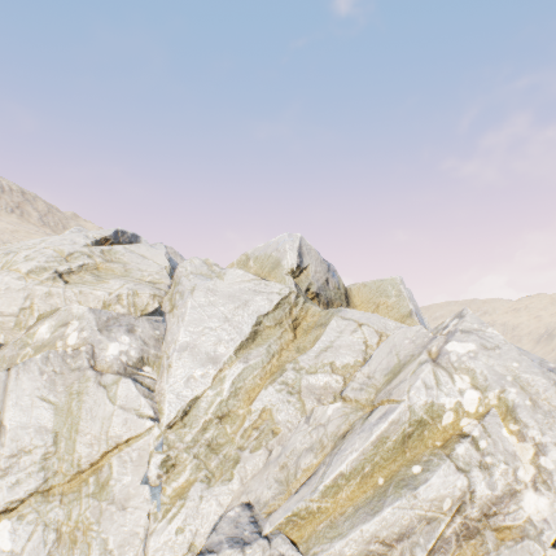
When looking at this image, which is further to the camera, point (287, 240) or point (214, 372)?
point (287, 240)

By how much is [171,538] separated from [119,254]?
56.3 feet

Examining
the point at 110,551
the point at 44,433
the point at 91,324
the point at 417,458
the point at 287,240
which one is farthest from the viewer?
the point at 287,240

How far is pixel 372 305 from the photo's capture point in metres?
21.9

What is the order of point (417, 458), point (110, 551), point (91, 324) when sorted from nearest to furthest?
point (417, 458) < point (110, 551) < point (91, 324)

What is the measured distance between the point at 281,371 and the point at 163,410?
4208 millimetres

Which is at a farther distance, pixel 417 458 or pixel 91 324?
pixel 91 324

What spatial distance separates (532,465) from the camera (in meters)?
7.80

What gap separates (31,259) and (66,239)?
3.73m

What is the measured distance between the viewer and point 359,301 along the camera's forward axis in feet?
73.5

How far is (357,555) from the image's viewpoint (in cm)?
764

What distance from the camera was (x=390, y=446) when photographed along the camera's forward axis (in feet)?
30.0

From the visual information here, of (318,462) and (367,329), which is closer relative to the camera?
(318,462)

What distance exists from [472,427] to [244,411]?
776 cm

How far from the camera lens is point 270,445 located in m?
13.0

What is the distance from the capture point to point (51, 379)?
15848 mm

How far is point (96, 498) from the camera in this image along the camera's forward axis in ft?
42.2

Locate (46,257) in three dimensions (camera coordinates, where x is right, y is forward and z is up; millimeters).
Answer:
(-11791, 21776, 1000)

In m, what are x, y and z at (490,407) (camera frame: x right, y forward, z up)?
(4.81, 9.07, -2.94)

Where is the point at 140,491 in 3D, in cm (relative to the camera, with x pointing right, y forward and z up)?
(-412, 1251, -648)

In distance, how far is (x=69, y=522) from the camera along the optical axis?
41.7 ft

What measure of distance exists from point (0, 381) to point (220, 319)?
8918 mm

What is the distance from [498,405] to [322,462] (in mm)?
4518
